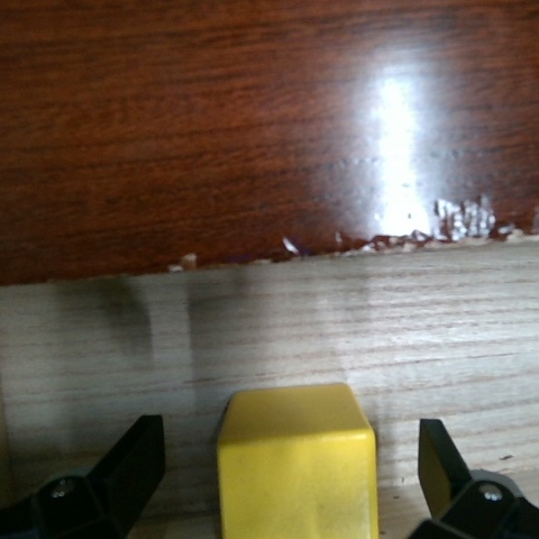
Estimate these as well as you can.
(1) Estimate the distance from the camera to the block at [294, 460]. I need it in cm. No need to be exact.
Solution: roughly 13 centimeters
